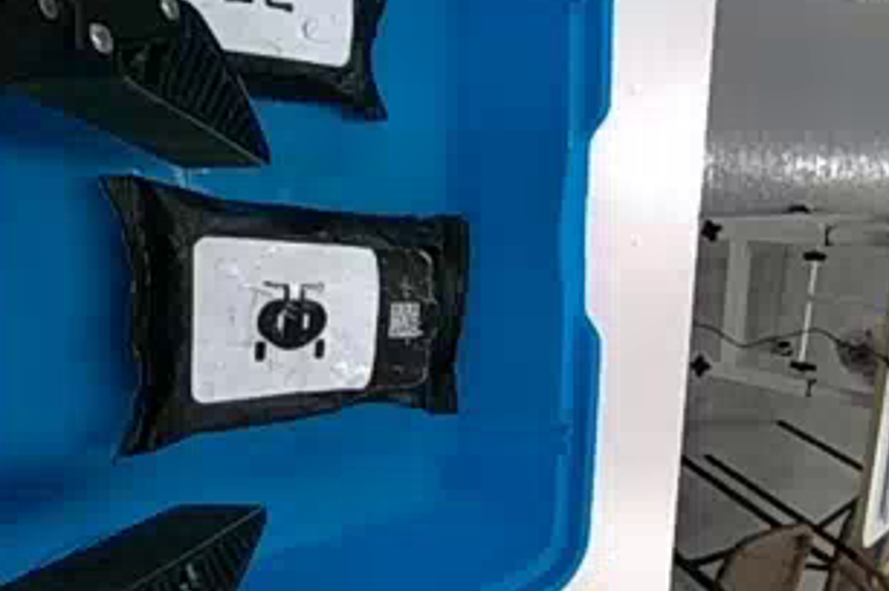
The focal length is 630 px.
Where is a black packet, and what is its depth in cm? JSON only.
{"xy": [299, 311], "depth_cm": 21.9}
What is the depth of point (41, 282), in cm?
19.8
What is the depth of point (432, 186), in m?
0.289
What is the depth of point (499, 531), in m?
0.294
